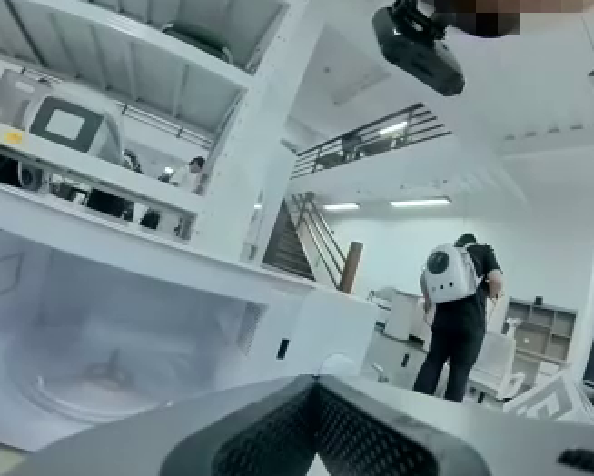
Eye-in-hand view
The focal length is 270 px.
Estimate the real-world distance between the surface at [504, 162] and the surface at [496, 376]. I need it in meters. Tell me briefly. I'd say 2.3 meters.
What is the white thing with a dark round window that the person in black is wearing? a backpack
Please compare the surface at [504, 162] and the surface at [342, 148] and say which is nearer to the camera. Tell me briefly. Going with the surface at [504, 162].
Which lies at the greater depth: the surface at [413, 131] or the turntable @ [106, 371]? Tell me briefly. The surface at [413, 131] is the more distant one.
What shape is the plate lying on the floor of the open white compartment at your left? round
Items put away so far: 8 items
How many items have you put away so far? I have put away 8 items so far.
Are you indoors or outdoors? indoors
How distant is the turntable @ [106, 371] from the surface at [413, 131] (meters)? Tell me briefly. About 4.7 meters.
